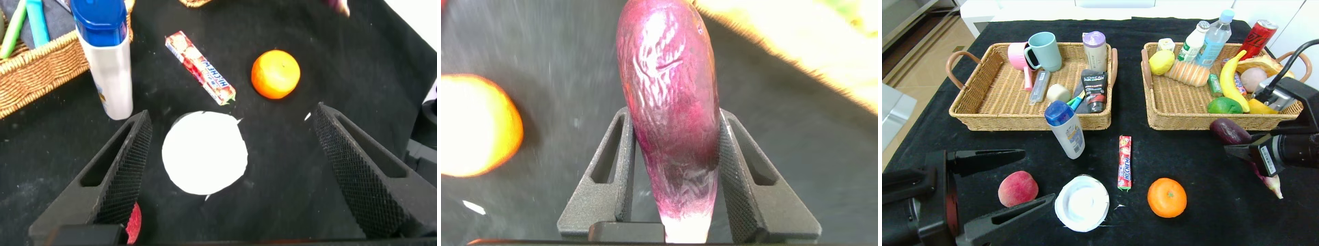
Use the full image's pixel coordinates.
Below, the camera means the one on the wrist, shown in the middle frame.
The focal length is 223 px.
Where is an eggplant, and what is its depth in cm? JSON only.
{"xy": [670, 102], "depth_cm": 8.9}
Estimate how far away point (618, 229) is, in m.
0.06
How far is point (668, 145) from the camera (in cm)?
9.7
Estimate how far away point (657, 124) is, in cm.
9.4
